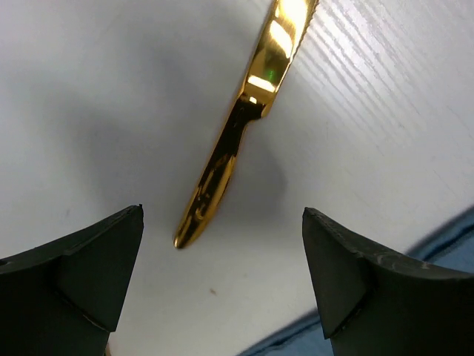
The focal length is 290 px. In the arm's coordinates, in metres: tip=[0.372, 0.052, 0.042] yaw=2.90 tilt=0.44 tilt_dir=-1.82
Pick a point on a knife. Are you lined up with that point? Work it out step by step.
Knife: pixel (289, 18)
Going straight down, the gripper lands at: (222, 190)
Gap right in the picture ~ 0.032 m
Gap up in the picture ~ 0.089 m
Picture right, in the arm's axes = (cos(yaw), sin(yaw)) = (cos(2.90), sin(2.90)) = (-0.971, 0.239)
Picture up, in the arm's axes = (-sin(yaw), cos(yaw)) = (-0.239, -0.971)
Move = gap right * picture right + gap up * picture up = 0.032 * (-0.971, 0.239) + 0.089 * (-0.239, -0.971) = (-0.052, -0.079) m
New position = tip + move = (0.372, 0.052) + (-0.052, -0.079) = (0.320, -0.027) m
Distance to move = sqrt((-0.052)**2 + (-0.079)**2) = 0.095 m
Lined up (within 0.02 m)? 0.095 >= 0.02, so no
